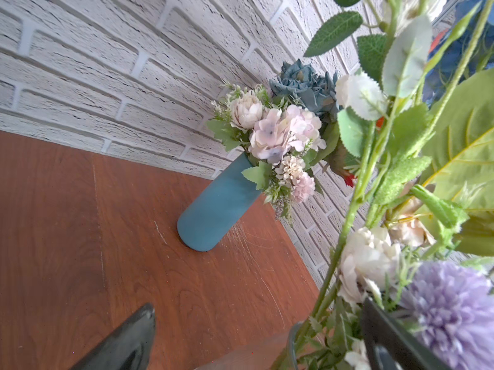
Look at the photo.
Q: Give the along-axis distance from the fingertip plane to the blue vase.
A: 276 mm.
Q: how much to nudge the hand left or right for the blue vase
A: 57 mm left.
